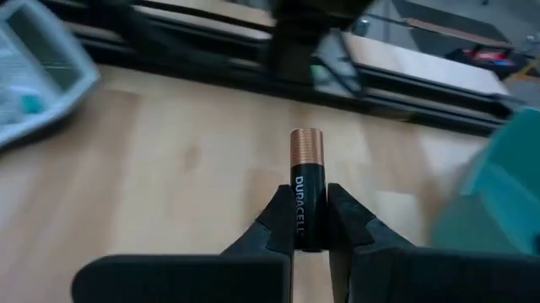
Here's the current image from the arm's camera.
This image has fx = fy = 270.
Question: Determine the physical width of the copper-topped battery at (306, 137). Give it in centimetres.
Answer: 1.3 centimetres

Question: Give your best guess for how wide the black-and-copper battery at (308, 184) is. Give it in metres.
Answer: 0.011 metres

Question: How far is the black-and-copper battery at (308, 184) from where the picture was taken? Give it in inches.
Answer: 3.9 inches

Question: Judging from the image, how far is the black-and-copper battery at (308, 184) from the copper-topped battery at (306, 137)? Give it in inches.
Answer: 0.9 inches

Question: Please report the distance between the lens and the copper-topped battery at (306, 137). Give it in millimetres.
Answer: 112 millimetres

